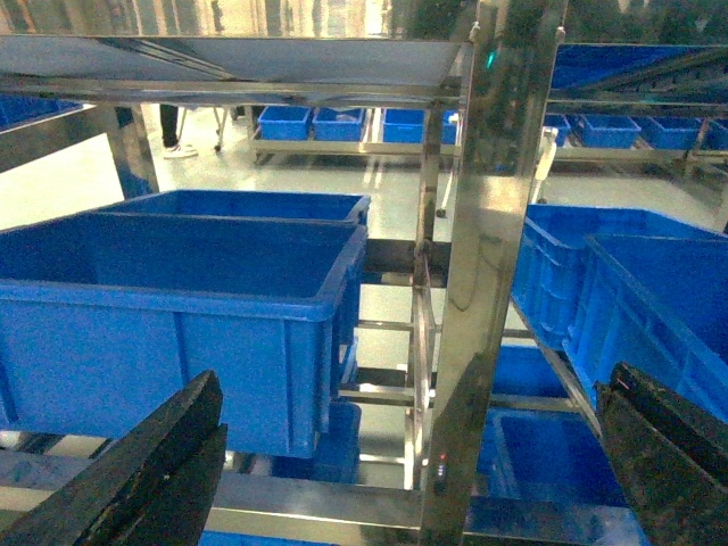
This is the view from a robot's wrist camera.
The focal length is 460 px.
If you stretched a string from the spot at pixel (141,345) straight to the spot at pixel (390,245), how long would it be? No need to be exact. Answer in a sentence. From the spot at pixel (141,345) to the spot at pixel (390,245) it is 731 mm.
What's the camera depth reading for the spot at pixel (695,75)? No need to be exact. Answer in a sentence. In camera coordinates, the spot at pixel (695,75) has a depth of 384 mm.
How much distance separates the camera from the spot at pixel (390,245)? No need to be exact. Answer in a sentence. As far as I can tell, the spot at pixel (390,245) is 1091 mm from the camera.
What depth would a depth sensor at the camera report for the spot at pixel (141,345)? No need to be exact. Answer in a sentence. Along the camera's viewing axis, the spot at pixel (141,345) is 421 mm out.
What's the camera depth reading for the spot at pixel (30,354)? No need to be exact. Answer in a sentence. The depth of the spot at pixel (30,354) is 441 mm.
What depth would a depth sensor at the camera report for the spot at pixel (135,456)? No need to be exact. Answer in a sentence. The spot at pixel (135,456) lies at roughly 74 mm from the camera.
